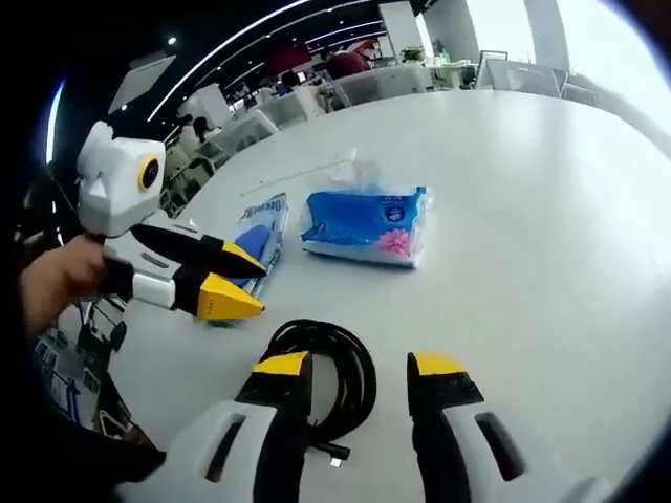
### Where along the depth axis is the surface at [468, 205], counting from the camera?
[a] 255 millimetres [b] 155 millimetres [c] 95 millimetres
a

### The surface at [202, 102] is how far from the camera?
[a] 2827 millimetres [b] 4401 millimetres
a

### Does the camera see the surface at [374, 391] from a shorter distance than the surface at [287, 405]?
[a] Yes [b] No
b

### Which sits further from the lens, the surface at [469, 305] or the surface at [326, 225]?
[a] the surface at [469, 305] [b] the surface at [326, 225]
b

